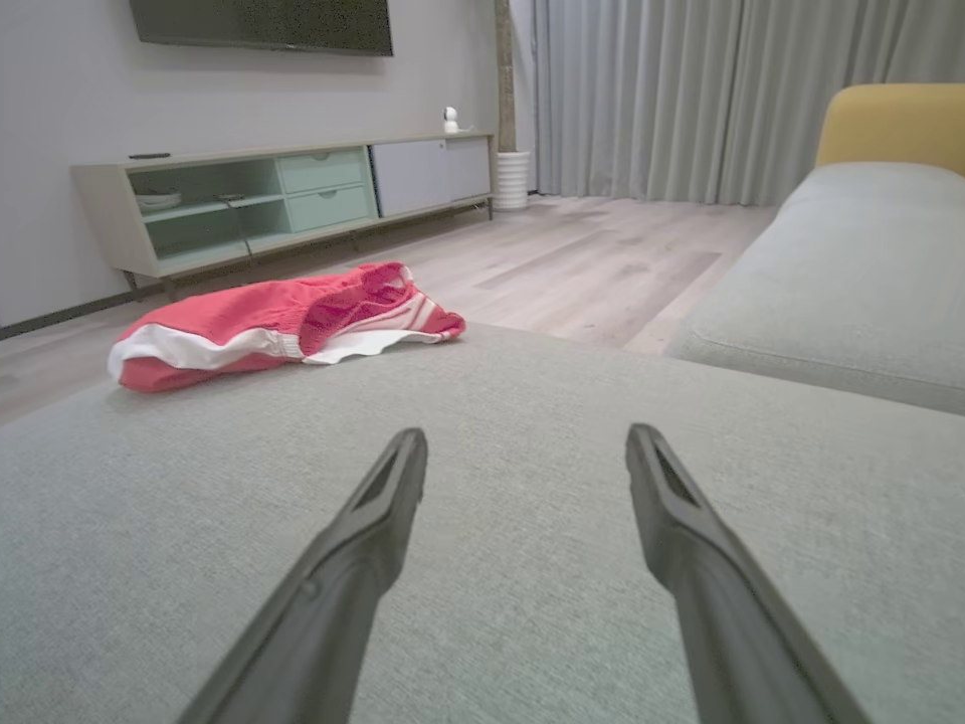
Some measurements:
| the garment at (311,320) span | 0.27 m |
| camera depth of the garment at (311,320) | 0.45 m |
